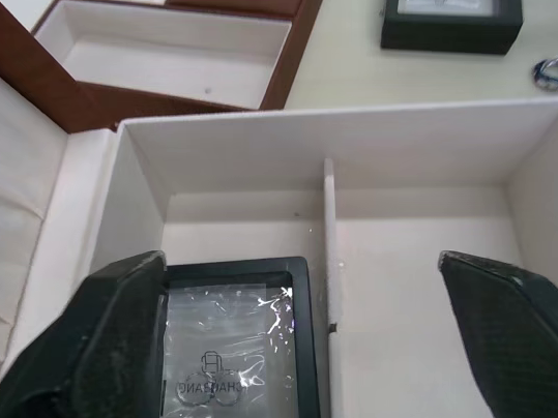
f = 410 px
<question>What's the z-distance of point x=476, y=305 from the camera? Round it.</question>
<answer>3in</answer>
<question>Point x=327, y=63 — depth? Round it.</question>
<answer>9in</answer>
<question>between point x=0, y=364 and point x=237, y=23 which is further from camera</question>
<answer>point x=237, y=23</answer>
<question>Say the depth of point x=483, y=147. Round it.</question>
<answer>6in</answer>
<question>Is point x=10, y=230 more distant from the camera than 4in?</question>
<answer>yes</answer>
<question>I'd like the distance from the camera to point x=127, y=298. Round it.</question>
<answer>3in</answer>
